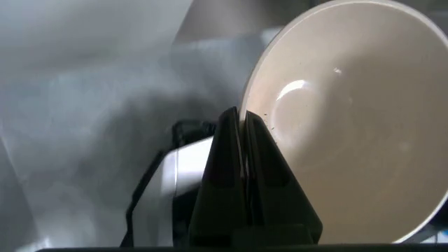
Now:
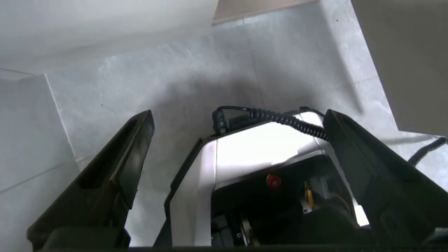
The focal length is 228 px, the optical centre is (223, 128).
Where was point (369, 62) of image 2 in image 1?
hidden
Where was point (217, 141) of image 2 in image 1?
[177, 152]
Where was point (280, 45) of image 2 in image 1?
[229, 66]
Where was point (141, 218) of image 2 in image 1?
[95, 236]
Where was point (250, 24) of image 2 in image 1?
[203, 46]
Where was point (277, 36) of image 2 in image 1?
[226, 58]
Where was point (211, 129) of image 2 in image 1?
[169, 142]
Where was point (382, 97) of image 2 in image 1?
hidden
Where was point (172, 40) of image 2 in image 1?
[129, 58]
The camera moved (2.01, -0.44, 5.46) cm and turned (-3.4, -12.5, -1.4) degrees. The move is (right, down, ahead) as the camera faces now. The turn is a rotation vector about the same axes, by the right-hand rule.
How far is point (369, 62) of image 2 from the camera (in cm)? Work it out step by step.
Same point in image 1: hidden, so can't triangulate
Depth ~ 71.3 cm
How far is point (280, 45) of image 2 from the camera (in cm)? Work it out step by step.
Same point in image 1: (229, 66)
Lens distortion: small
Corrected for the turn = (229, 66) rotated by (3.4, 12.5, 1.4) degrees = (282, 50)
Shift in y = 50 - 45 = 5 px, too small to triangulate
Depth ~ 66.4 cm
